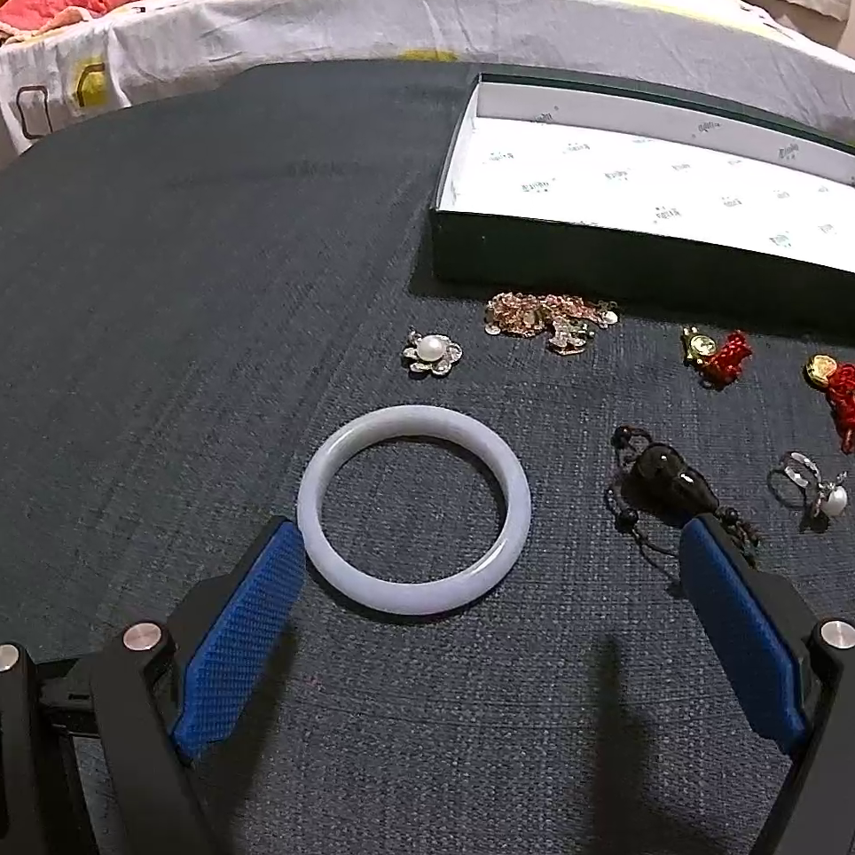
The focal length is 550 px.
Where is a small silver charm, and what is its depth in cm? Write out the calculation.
Position in the image: (431, 354)
Opposite edges: (403, 351), (459, 359)
Apparent size = √((459 − 403)² + (359 − 351)²) = 57 px
Actual size ≈ 2.1 cm
Depth = focal length × actual size / apparent size = 550 × 2.1 / 57 = 20.3 cm
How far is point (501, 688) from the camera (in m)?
0.126
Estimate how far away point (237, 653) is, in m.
0.074
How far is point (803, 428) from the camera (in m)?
0.193
